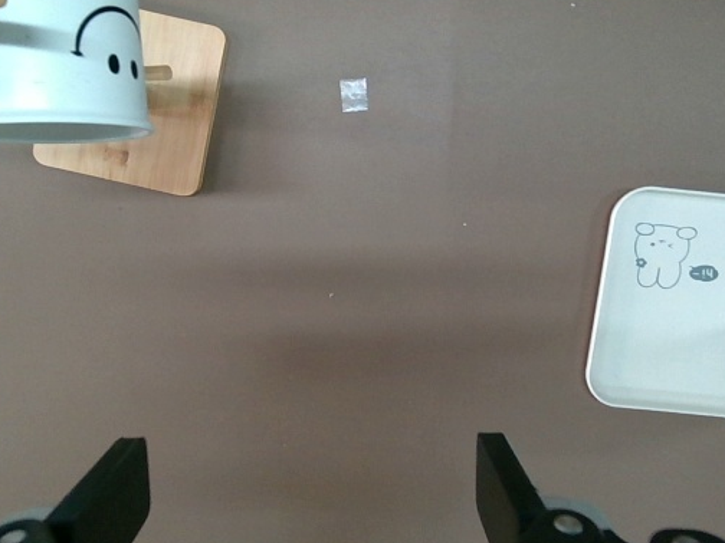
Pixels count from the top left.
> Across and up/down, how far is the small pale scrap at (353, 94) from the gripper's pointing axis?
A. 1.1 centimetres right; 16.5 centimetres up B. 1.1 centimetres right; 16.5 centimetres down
A.
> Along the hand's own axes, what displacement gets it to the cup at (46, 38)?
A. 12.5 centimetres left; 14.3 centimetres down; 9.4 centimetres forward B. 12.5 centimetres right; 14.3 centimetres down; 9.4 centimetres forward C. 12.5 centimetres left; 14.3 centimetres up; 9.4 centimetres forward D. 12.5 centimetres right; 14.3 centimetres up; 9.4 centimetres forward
C.
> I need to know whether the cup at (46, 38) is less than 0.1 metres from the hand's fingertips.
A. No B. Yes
A.
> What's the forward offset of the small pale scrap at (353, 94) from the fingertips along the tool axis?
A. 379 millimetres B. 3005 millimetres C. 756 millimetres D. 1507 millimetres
A.
